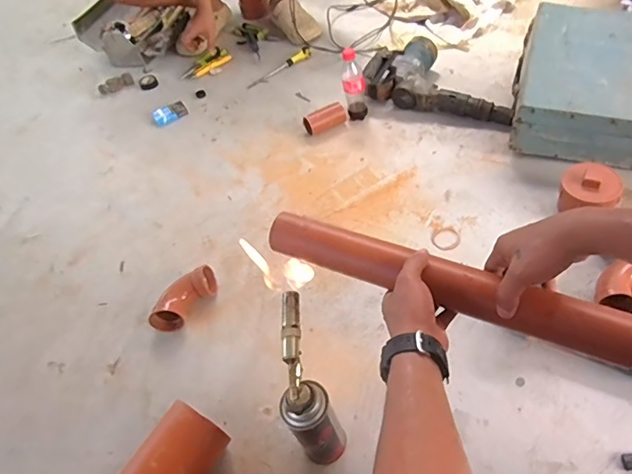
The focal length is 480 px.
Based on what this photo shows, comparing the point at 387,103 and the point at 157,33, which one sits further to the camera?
the point at 157,33

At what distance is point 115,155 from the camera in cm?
131.9

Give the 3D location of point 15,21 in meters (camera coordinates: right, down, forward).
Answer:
(-1.166, -0.843, 2.025)

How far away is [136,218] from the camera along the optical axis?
3.809 ft

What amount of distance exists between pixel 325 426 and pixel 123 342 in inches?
18.80

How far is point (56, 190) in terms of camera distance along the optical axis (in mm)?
1272

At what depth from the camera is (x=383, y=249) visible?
58.2 cm

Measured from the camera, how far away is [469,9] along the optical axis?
4.753 feet

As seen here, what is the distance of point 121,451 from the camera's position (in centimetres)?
80.9

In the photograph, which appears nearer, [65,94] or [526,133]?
[526,133]

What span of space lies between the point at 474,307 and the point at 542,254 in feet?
0.34

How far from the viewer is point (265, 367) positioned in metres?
0.85

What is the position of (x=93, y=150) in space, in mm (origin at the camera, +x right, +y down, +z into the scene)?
(-585, -228, 1349)

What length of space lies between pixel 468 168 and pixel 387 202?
208mm

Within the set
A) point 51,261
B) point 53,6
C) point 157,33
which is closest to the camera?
point 51,261

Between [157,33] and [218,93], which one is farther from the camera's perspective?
[157,33]

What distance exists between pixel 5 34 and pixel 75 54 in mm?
420

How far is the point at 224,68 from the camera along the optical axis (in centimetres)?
152.4

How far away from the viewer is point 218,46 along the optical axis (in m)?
1.61

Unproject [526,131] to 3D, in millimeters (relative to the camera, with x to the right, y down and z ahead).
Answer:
(449, -225, 980)

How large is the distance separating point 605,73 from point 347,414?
0.89m

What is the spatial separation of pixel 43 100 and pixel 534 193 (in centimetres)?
144.9

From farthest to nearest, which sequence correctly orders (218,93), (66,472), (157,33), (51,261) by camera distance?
(157,33), (218,93), (51,261), (66,472)
